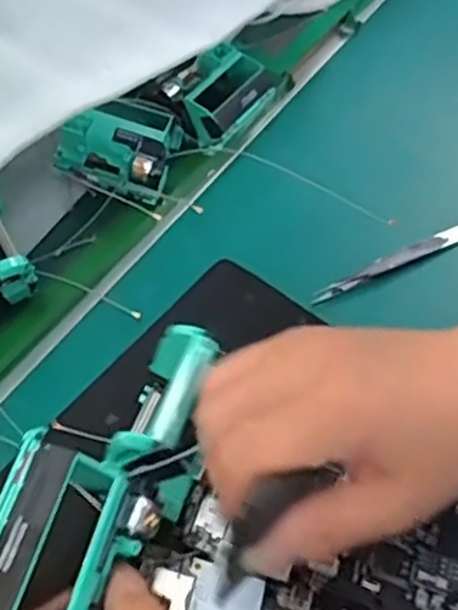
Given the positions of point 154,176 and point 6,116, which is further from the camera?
point 154,176

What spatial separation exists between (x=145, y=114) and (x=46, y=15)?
3.39 inches

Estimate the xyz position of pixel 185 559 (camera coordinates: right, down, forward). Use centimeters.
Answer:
(-2.0, 11.1, 34.1)

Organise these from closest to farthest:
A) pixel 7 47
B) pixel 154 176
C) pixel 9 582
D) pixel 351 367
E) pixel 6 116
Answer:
pixel 9 582
pixel 351 367
pixel 6 116
pixel 7 47
pixel 154 176

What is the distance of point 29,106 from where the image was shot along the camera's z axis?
35.5 centimetres

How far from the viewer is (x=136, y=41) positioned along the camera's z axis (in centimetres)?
40.8

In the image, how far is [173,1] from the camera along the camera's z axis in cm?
43.6

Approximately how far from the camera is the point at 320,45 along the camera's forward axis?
1.921 ft

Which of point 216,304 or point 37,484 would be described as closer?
point 37,484

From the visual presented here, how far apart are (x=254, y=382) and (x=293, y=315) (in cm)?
14.5

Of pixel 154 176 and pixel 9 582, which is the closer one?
pixel 9 582

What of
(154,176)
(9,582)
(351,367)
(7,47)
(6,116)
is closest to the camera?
(9,582)

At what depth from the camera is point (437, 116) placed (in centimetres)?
110.6

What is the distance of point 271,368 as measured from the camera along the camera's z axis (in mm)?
286

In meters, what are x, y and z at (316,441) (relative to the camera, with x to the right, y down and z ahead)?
(0.030, 0.047, 0.267)

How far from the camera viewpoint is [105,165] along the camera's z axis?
438mm

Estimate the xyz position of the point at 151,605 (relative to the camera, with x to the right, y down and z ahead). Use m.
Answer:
(-0.027, 0.102, 0.267)

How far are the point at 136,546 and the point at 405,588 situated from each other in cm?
13.1

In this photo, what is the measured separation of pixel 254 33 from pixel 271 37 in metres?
0.015

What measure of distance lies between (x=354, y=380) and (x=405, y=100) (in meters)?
0.846

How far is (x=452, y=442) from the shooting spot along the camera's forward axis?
0.279m

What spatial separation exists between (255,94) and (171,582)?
297 mm

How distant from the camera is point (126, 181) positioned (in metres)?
0.440
